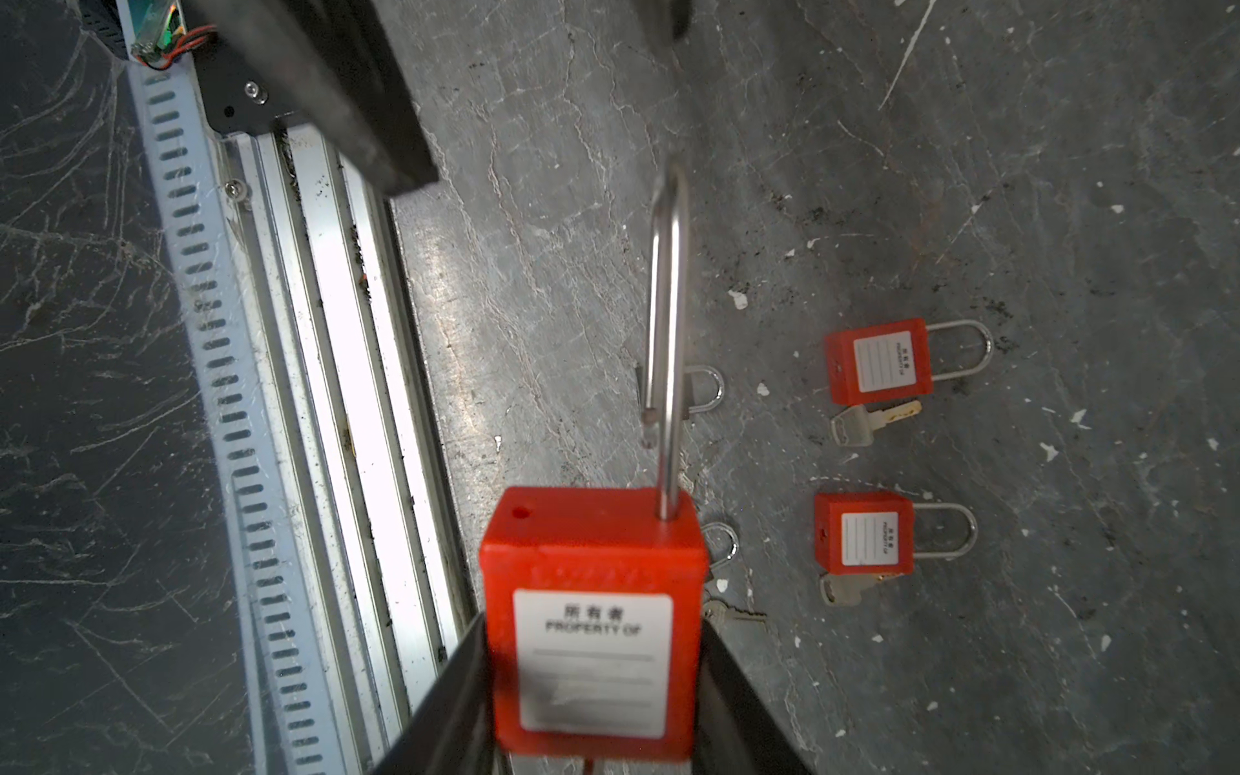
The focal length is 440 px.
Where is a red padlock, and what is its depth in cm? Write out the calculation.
Location: (880, 356)
Edges: (829, 372), (993, 343)
Size in pixels = √((993 - 829)² + (372 - 343)²) = 167 px
Real size ≈ 9.4 cm
Distance = focal length · real size / size in pixels = 440 · 9.4 / 167 = 24.8 cm
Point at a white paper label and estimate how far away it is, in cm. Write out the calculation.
Location: (591, 639)
Edges: (518, 661), (669, 666)
Size in pixels = √((669 - 518)² + (666 - 661)²) = 151 px
Real size ≈ 2.7 cm
Distance = focal length · real size / size in pixels = 440 · 2.7 / 151 = 7.9 cm
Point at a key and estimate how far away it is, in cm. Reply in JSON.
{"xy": [854, 426], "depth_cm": 25.5}
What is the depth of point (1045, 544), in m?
0.26
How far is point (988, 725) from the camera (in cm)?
26.1
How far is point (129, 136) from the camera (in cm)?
26.4
